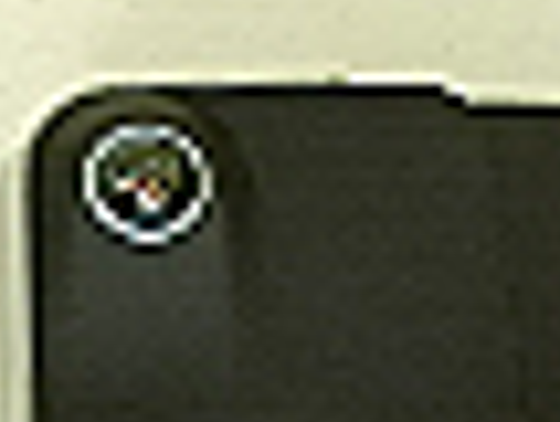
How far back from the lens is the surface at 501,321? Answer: Roughly 46.5 cm from the viewpoint.
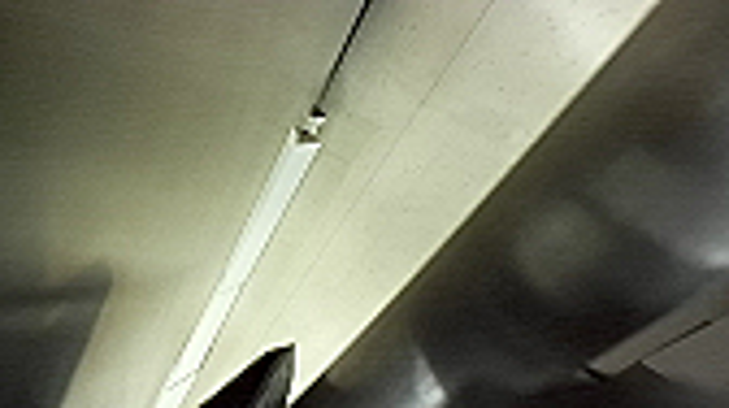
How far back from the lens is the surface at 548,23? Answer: Roughly 60.4 cm from the viewpoint.
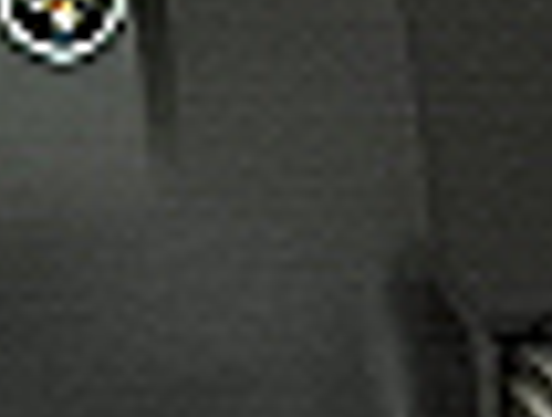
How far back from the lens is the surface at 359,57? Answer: Roughly 47.7 cm from the viewpoint.
